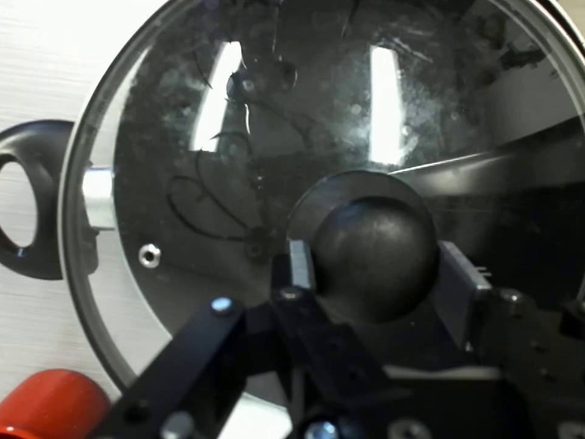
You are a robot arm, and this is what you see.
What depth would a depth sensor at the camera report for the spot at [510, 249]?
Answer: ~21 centimeters
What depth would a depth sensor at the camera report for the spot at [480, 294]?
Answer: ~13 centimeters
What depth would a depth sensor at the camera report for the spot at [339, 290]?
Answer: ~15 centimeters
